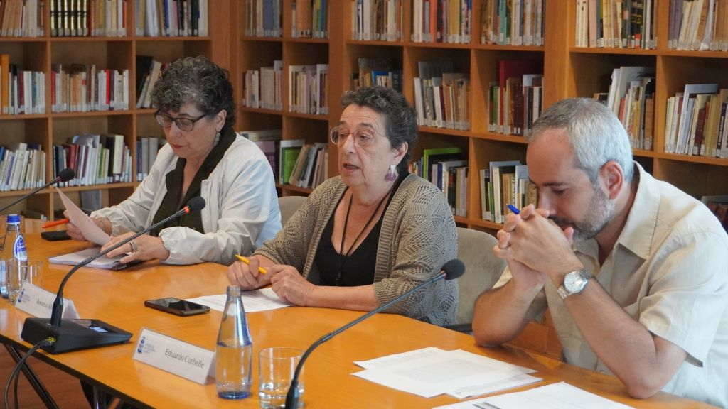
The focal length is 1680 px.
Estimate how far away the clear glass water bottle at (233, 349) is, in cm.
330.6
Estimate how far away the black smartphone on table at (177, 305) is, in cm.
441.5
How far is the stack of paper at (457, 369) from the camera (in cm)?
347.4
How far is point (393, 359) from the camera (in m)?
3.672
